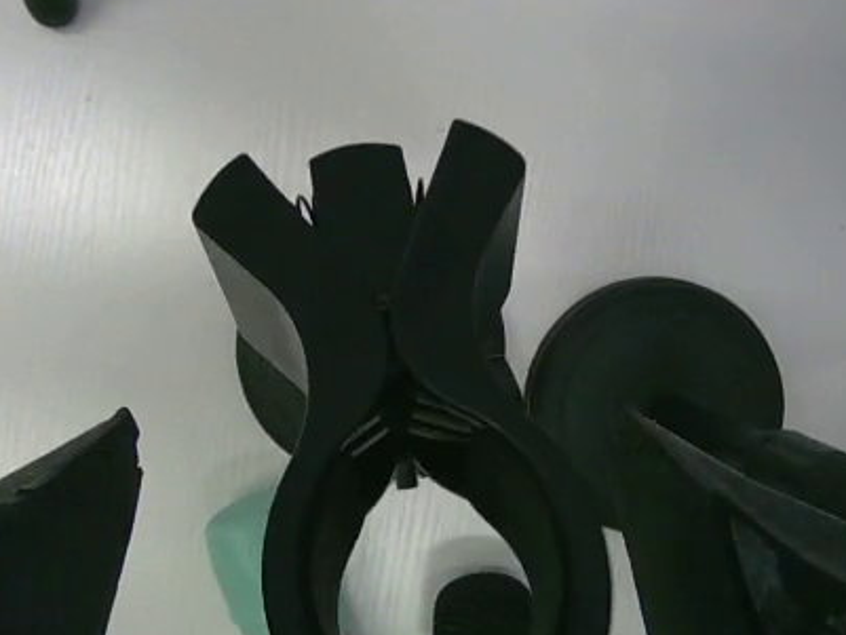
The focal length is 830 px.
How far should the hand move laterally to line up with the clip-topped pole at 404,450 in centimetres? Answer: 0.5 centimeters to the right.
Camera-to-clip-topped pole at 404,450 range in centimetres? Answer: 13.4 centimeters.
